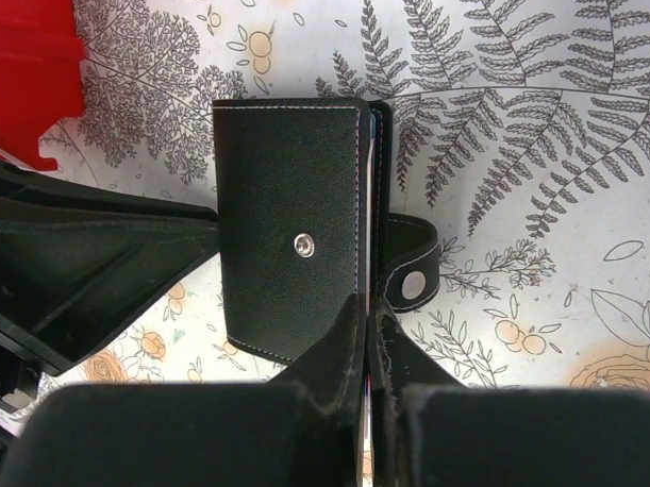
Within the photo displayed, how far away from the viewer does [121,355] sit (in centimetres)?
29.1

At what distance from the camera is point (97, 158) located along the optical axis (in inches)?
10.06

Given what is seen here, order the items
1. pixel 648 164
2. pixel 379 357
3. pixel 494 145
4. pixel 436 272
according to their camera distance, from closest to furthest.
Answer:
1. pixel 379 357
2. pixel 648 164
3. pixel 494 145
4. pixel 436 272

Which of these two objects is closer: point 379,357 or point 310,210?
point 379,357

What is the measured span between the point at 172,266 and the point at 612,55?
0.18 meters

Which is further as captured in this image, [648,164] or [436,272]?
[436,272]

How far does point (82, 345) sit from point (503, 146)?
0.589 feet

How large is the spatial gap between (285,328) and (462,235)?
0.259 feet

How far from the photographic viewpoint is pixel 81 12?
234mm

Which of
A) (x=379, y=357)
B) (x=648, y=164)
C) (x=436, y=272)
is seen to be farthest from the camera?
(x=436, y=272)

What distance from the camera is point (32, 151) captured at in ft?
0.74

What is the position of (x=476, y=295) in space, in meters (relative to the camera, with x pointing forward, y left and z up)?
(0.170, -0.058, -0.020)

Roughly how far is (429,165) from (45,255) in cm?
14.5

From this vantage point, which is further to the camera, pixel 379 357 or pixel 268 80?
pixel 268 80

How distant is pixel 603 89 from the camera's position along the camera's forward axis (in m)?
0.13

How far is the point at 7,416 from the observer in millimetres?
386

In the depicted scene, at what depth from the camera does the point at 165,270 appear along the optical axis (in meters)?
0.20

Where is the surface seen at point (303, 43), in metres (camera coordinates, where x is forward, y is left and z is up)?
(0.180, 0.008, 0.078)

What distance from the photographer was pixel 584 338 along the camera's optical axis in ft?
0.51

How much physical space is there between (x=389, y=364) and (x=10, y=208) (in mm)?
148

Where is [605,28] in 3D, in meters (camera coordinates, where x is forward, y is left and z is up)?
(0.130, -0.084, 0.065)

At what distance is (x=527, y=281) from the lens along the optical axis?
15.9 cm

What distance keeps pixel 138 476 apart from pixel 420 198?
5.99 inches
